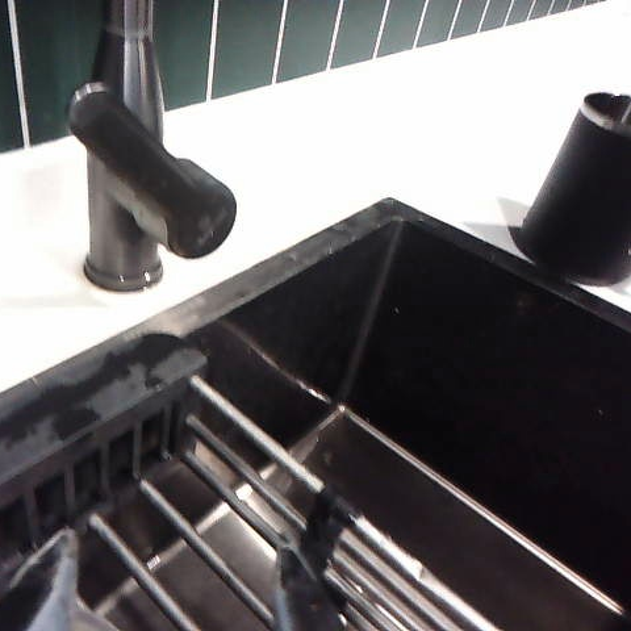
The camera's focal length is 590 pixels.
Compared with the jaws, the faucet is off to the left.
